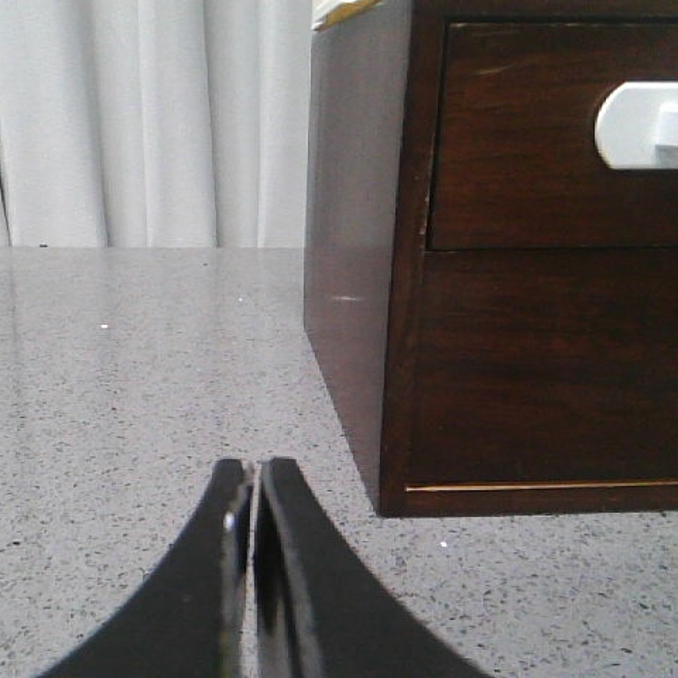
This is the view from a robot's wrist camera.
Query: left/right + up/down from the gripper axis to the drawer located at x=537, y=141
Answer in centimeters.
Result: 10.3 centimetres to the right, 4.1 centimetres up
Query: Is the white handle rightward of where the gripper currently is? (yes/no)
Result: yes
Query: Would the drawer remain out ahead of the end effector after it moves 30 centimetres forward? (yes/no)
Result: no
Query: how much further does the gripper need to advance to be level with the white handle
Answer in centimeters.
Result: 15.3 centimetres
Query: Should the arm shift up or down, in the image from its camera, to be aimed at the white handle?
Result: up
